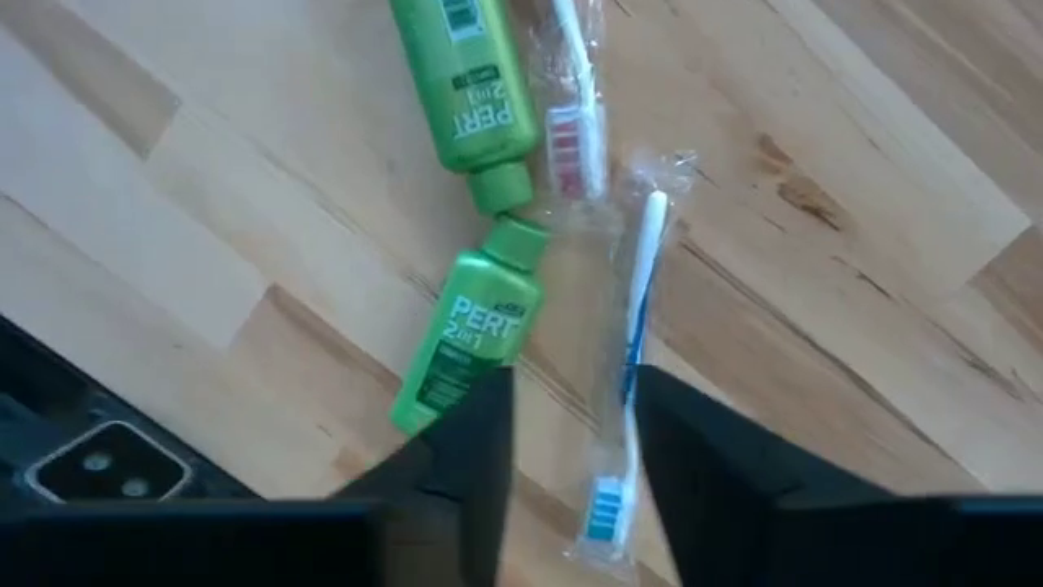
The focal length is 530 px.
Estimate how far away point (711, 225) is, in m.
0.21
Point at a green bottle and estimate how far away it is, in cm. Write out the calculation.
Position in the image: (491, 300)
Opposite edges: (436, 314), (518, 349)
Size in pixels = sqrt((518 - 436)^2 + (349 - 314)^2) = 89 px
Real size: about 3.5 cm
Depth = focal length * real size / size in pixels = 530 * 3.5 / 89 = 20.8 cm
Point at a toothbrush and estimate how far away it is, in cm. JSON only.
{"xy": [613, 496], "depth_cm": 23.1}
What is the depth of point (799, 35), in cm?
19.6
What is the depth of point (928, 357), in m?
0.22
